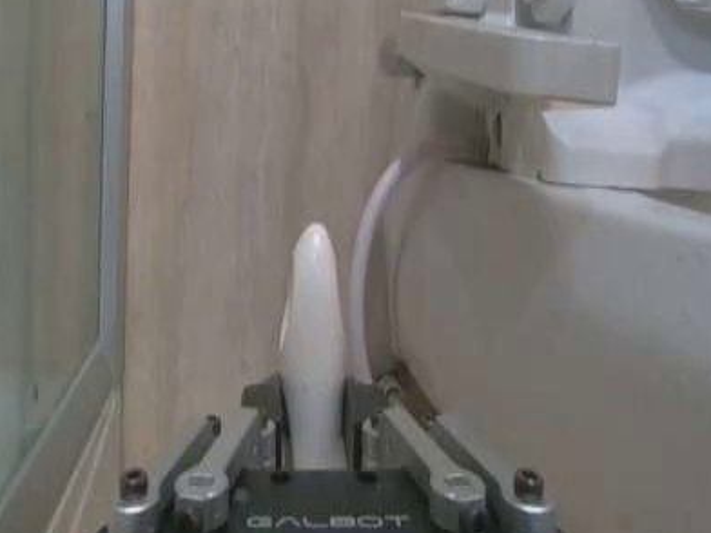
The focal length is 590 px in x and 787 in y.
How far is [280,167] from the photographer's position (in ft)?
2.492

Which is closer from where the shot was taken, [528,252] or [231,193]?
[528,252]

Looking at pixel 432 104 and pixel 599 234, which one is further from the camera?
pixel 432 104

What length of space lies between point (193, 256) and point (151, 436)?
186 millimetres

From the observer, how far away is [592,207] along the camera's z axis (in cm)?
39.9

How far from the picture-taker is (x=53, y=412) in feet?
1.968

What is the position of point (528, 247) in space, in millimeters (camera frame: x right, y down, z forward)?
(123, -11, 441)

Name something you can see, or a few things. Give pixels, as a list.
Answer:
- toilet brush (311, 343)

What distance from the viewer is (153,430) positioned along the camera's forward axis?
29.84 inches

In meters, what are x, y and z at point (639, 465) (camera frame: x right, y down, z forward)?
(0.156, 0.082, 0.349)

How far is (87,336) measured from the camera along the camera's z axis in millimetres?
713

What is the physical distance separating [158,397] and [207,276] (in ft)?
0.447

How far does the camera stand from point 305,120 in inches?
29.96

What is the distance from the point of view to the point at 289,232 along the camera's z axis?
0.767 meters

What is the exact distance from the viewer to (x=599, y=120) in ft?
1.523

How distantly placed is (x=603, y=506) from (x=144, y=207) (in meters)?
0.573

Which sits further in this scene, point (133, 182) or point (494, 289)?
point (133, 182)

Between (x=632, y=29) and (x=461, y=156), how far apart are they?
6.42 inches
